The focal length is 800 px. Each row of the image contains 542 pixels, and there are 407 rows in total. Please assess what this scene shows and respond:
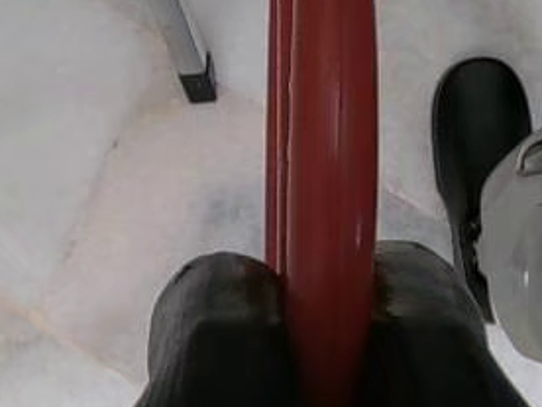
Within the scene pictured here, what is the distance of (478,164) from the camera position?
1.884ft

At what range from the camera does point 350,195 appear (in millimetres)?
70

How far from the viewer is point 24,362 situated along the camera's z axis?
0.683 meters

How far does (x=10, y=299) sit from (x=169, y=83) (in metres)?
0.233

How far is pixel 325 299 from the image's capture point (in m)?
0.070

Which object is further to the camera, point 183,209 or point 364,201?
point 183,209

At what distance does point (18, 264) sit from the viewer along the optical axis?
0.670m

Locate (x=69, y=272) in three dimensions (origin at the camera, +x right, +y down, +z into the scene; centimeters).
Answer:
(-17.0, 5.8, 66.6)

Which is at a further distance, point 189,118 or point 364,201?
point 189,118

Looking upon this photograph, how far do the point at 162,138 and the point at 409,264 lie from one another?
1.873 feet

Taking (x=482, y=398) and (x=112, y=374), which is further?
(x=112, y=374)

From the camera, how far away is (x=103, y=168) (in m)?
0.649

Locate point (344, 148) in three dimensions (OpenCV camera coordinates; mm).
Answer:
(6, -5, 70)

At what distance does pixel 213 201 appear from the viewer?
0.643 m

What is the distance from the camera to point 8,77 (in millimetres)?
647

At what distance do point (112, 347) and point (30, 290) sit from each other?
8.6 cm

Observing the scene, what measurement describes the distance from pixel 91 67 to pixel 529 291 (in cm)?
42.7
